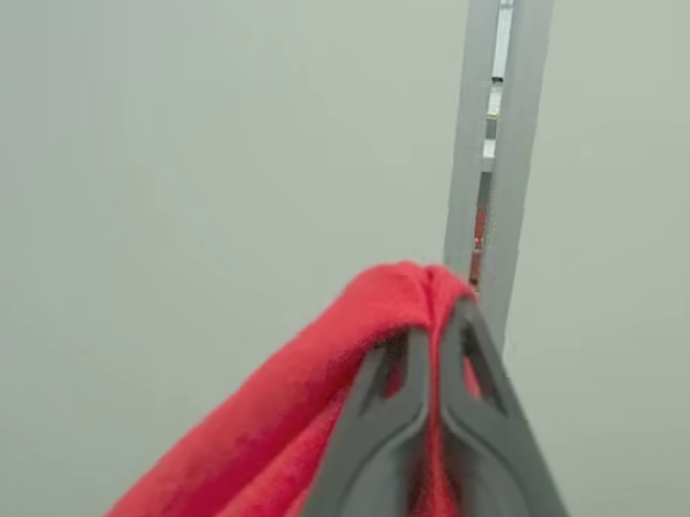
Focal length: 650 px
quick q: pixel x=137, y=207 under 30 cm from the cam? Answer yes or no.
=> no
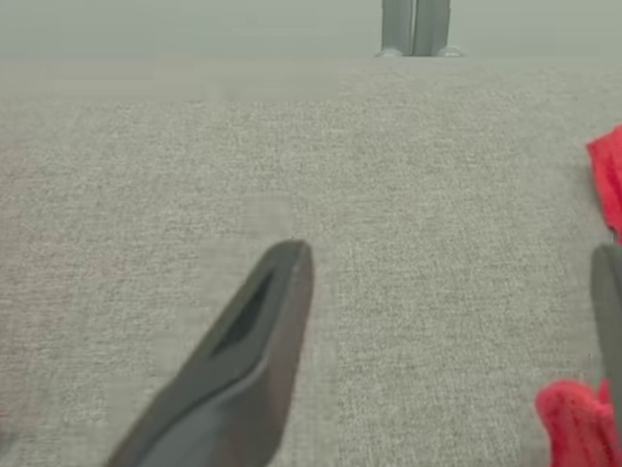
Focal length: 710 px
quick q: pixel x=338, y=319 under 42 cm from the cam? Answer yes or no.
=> yes
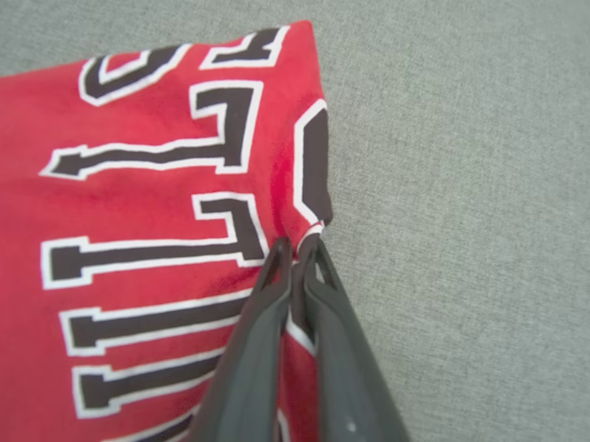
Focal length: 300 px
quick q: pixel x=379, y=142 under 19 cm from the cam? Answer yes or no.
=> yes
